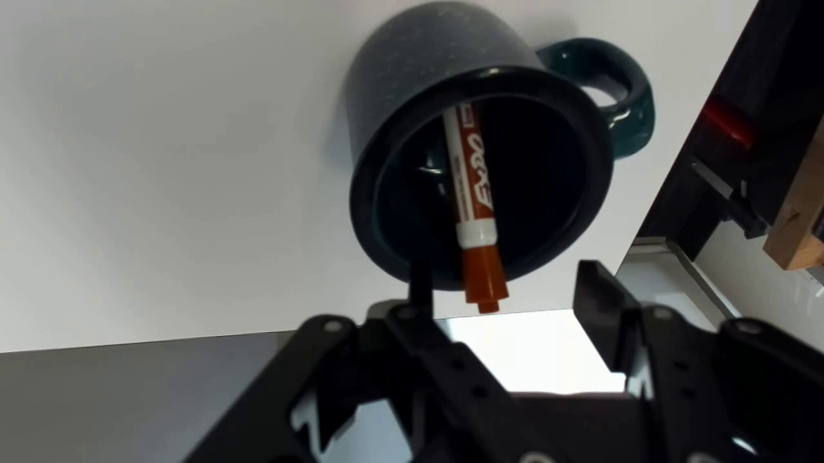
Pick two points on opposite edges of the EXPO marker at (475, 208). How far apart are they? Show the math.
Physical size ≈ 1.5 cm
Edge pixels: (456, 212), (493, 205)
Size in the image = sqrt((493 - 456)^2 + (212 - 205)^2) = 38 px
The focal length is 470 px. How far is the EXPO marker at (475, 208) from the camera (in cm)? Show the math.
Depth = focal length * physical size / size in the image = 470 * 1.5 / 38 = 18.6 cm
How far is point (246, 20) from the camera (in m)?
0.200
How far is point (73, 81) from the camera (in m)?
0.205
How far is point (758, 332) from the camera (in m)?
0.114
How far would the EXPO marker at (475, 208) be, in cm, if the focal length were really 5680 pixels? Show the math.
Depth = focal length * physical size / size in the image = 5680 * 1.5 / 38 = 224.2 cm
